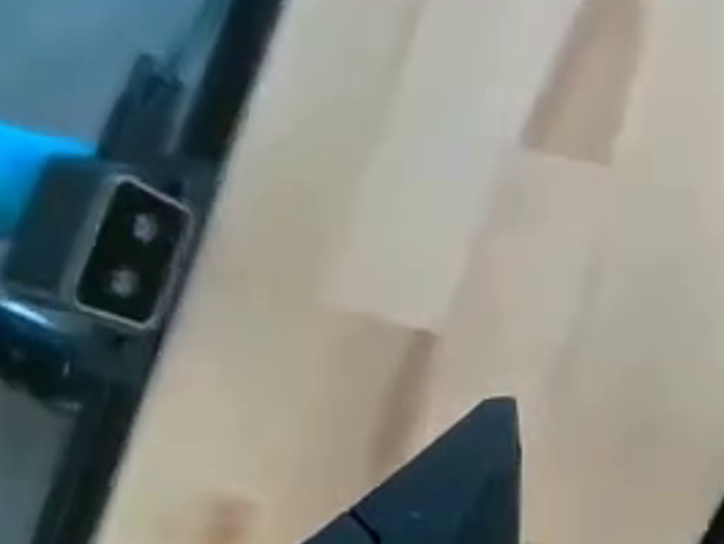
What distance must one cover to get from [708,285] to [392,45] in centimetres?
14.7

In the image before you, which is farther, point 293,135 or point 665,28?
point 293,135

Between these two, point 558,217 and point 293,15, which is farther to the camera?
point 293,15

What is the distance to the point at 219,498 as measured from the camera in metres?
0.314

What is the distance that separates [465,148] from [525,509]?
12.7 cm

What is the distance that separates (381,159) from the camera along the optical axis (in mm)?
326

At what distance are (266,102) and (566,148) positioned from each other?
11.4 cm

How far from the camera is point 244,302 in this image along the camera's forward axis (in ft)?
1.080

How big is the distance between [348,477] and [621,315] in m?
0.105

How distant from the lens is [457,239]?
12.18 inches

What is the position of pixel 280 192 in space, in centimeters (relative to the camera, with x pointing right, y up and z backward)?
(-2.7, 2.9, -33.5)

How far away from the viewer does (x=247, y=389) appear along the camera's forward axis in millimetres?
321

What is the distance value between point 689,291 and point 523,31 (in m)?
0.114

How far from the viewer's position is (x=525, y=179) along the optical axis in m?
0.307

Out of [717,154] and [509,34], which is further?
[509,34]

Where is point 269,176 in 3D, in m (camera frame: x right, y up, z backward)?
(-0.031, 0.035, -0.339)

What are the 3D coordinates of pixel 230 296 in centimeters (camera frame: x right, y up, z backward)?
(-4.3, -0.9, -33.1)

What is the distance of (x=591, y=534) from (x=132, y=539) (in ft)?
0.506

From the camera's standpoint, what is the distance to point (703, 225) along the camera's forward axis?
0.283 meters

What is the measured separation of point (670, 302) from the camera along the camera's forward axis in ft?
0.921

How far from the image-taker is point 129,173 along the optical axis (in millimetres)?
307
